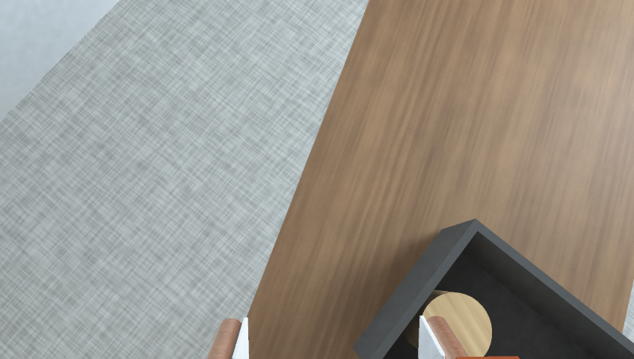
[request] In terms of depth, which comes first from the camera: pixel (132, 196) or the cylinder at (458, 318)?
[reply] the cylinder at (458, 318)
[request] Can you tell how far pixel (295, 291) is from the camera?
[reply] 0.320m
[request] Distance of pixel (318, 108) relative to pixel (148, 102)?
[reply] 0.129m
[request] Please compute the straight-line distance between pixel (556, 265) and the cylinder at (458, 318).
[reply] 0.118m
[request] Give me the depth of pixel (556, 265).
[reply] 0.329m
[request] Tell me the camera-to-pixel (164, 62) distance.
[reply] 0.353m
